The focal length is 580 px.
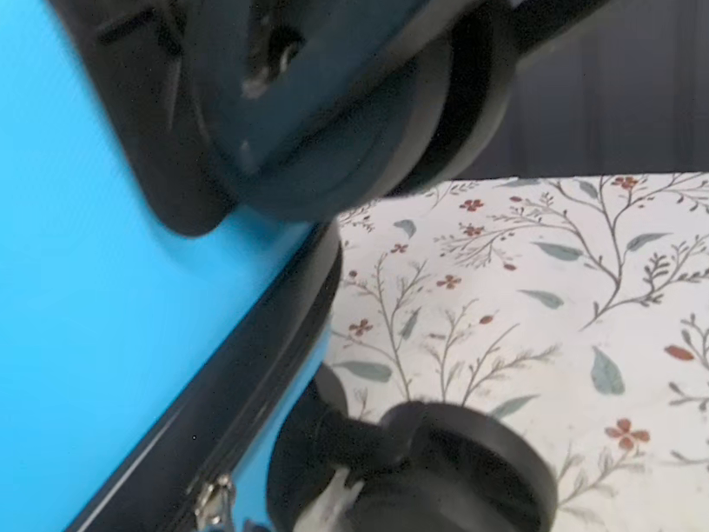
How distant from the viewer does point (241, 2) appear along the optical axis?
99 mm

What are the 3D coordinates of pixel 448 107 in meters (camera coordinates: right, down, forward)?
(0.017, -0.029, 0.116)

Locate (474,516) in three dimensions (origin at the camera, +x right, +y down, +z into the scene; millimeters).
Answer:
(32, 67, 185)

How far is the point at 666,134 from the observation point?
48.8 centimetres

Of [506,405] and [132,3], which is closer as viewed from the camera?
[132,3]

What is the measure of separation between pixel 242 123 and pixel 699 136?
0.464 meters

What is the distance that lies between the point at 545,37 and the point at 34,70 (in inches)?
3.86

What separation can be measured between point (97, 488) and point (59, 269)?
3.8cm

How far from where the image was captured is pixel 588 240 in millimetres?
387

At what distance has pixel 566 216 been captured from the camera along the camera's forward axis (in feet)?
1.359

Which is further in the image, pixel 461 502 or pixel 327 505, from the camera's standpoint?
pixel 327 505

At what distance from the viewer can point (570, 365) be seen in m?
0.305

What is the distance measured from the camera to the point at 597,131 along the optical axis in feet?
1.652

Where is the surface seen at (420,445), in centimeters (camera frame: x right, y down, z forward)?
(1.9, 5.3, 19.9)

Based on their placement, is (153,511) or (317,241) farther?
(317,241)

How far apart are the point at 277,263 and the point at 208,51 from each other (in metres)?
0.052

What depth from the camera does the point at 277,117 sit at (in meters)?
0.102

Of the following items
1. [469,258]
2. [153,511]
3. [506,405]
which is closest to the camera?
[153,511]

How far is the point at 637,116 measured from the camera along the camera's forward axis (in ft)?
1.602

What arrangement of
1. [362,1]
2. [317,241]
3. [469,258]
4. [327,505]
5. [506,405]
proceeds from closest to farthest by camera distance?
[362,1] → [317,241] → [327,505] → [506,405] → [469,258]

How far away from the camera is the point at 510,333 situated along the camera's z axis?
0.330 m

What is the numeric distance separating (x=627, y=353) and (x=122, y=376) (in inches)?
10.24

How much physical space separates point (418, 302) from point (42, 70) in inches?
11.57
